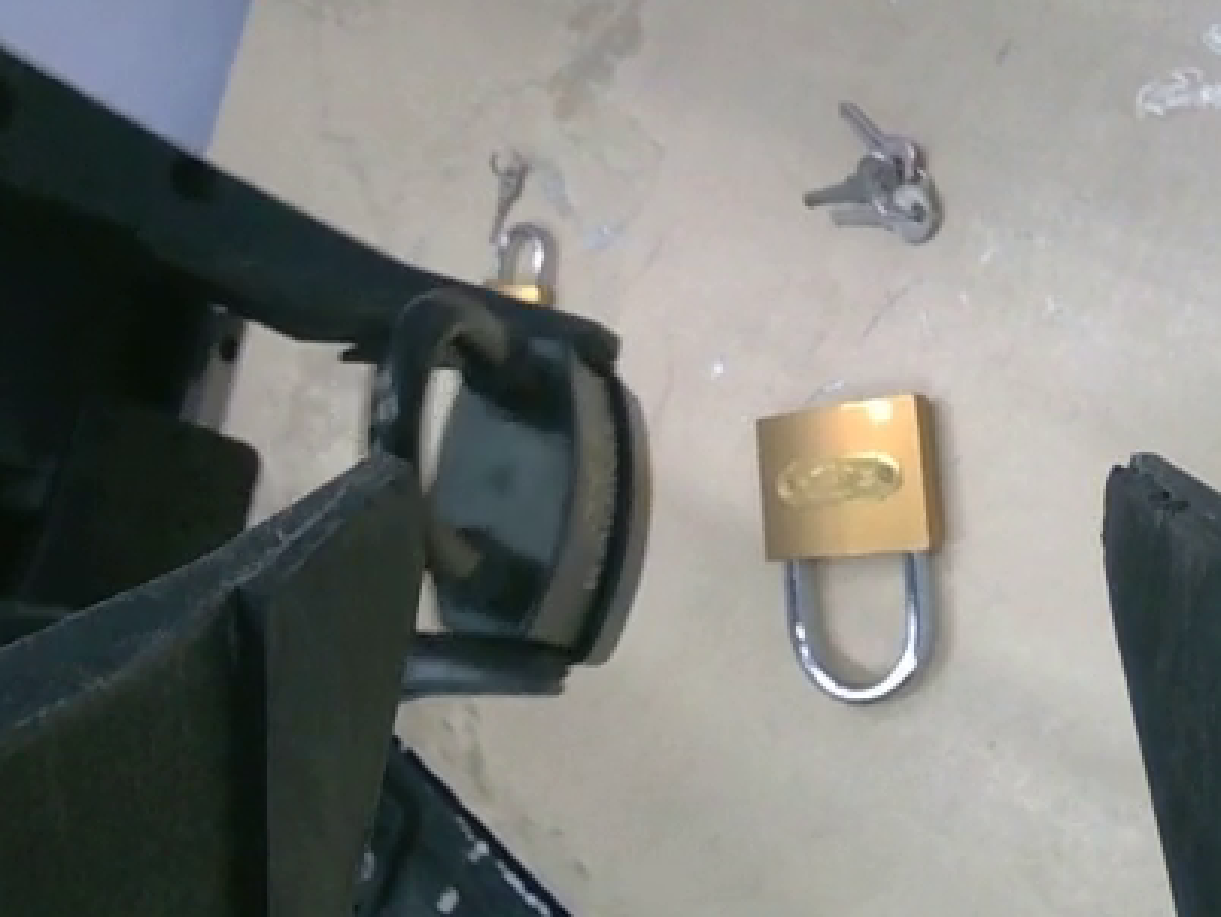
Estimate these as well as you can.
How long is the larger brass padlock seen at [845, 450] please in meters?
roughly 0.101 meters
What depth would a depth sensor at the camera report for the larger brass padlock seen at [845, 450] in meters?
roughly 0.441 meters
